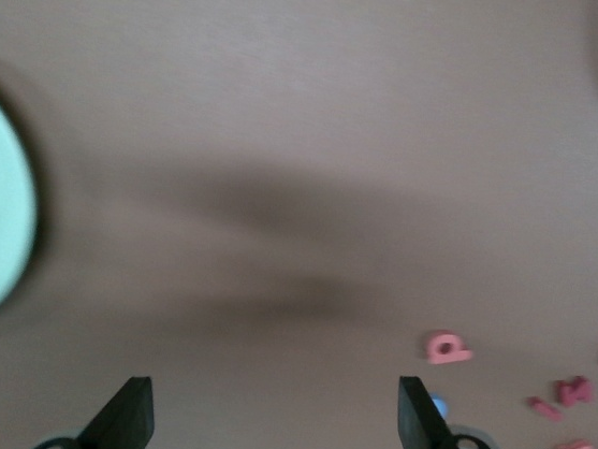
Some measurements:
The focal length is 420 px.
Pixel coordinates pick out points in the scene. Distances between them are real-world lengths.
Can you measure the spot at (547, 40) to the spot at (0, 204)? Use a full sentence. The segment joining the spot at (547, 40) and the spot at (0, 204) has a length of 367 millimetres.
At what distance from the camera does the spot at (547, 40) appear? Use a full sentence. The spot at (547, 40) appears at a camera distance of 268 millimetres.
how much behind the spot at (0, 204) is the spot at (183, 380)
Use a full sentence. Behind the spot at (0, 204), at a greater camera distance, sits the spot at (183, 380), by 48 millimetres.
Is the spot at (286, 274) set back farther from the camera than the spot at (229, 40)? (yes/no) Yes
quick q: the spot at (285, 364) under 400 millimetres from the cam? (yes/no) Yes
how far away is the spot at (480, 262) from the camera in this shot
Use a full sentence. In this image, the depth of the spot at (480, 262) is roughly 304 millimetres.
